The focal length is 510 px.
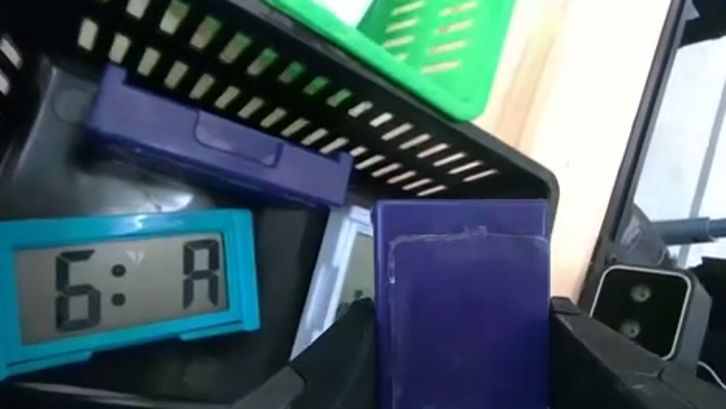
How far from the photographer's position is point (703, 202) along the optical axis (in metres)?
1.89

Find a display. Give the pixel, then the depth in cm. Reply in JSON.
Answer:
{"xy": [117, 280], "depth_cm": 13.0}

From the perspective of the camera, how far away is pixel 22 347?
0.12 metres

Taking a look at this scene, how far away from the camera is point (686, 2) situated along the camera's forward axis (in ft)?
1.02

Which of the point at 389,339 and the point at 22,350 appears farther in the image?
the point at 22,350

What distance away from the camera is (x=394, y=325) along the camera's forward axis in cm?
8.7

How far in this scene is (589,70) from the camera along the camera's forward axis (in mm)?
255

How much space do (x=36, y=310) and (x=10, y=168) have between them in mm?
35

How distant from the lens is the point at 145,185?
14.1cm

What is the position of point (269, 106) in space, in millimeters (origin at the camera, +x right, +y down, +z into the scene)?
(-25, -26, 141)

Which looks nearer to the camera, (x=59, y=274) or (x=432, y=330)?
(x=432, y=330)

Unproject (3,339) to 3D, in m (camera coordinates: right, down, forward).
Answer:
(-0.077, 0.030, 0.115)

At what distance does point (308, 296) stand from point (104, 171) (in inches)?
2.56

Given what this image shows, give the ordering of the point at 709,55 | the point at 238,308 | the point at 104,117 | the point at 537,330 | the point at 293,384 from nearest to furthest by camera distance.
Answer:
the point at 293,384
the point at 537,330
the point at 104,117
the point at 238,308
the point at 709,55

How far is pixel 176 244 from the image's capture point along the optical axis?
0.449ft

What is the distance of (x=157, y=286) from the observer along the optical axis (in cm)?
13.4

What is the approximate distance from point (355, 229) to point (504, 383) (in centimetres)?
8.6

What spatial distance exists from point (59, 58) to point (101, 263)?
5.1 centimetres

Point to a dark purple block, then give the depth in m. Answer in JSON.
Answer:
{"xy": [465, 338], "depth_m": 0.086}
